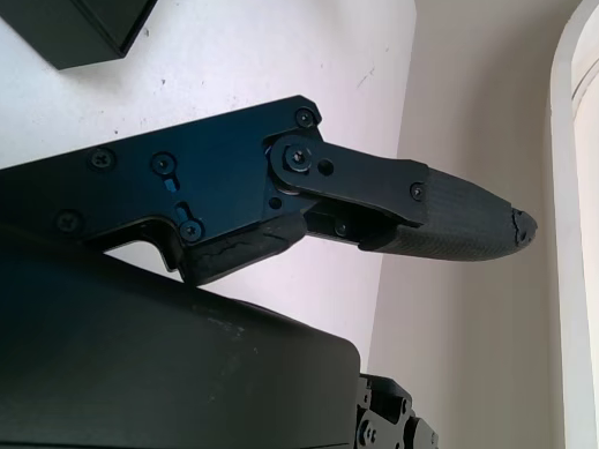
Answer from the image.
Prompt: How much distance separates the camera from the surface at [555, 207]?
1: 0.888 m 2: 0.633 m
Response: 2

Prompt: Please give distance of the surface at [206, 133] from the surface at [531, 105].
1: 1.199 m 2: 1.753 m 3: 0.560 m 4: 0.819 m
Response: 4

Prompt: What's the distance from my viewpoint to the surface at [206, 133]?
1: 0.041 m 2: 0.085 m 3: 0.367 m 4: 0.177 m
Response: 2

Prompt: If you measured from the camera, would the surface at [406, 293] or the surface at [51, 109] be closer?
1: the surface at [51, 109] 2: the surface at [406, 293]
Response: 1

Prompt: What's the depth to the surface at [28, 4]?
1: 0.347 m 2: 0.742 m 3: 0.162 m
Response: 3

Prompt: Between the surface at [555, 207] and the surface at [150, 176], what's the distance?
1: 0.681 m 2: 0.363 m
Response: 1

